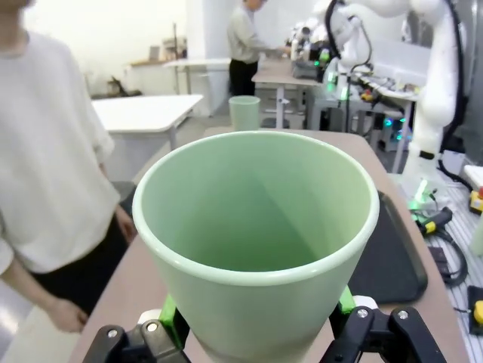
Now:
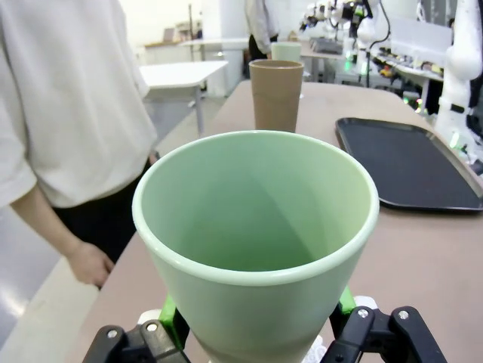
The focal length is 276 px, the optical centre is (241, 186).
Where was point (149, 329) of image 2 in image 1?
on the gripper
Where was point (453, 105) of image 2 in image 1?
[422, 152]
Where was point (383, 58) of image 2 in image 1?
[367, 79]
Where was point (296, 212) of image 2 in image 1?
moved
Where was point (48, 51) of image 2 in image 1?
[9, 142]
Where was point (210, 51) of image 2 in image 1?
[195, 71]
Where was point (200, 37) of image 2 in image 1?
[185, 57]
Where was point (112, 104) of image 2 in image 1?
[73, 180]
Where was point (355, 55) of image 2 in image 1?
[336, 77]
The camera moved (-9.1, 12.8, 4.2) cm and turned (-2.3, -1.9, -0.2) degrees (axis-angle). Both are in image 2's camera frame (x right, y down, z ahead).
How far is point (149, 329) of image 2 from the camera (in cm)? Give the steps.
Match in image 1: it moves with the camera, so can't triangulate
Estimated depth: about 9.1 cm
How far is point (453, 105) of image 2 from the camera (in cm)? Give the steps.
Match in image 1: (422, 152)
Lens distortion: too large to triangulate
Estimated depth: about 69.2 cm
